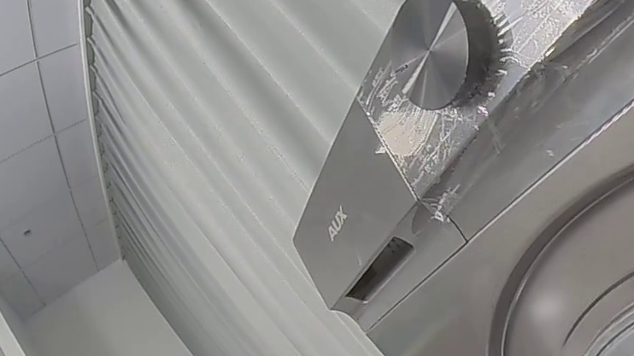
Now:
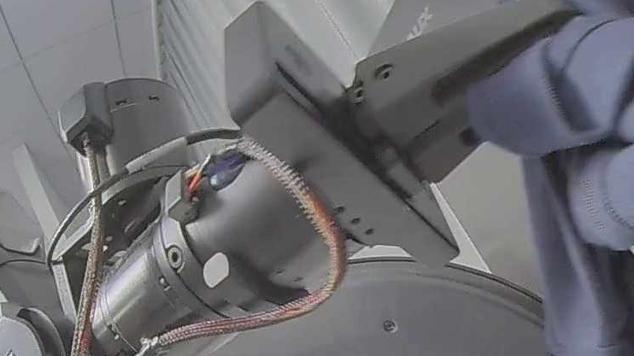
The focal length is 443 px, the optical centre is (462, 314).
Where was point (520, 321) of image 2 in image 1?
out of view
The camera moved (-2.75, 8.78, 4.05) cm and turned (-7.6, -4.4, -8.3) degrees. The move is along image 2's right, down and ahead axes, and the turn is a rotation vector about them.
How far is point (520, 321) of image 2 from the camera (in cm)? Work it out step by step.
Same point in image 1: out of view, so can't triangulate
Depth ≈ 33.3 cm
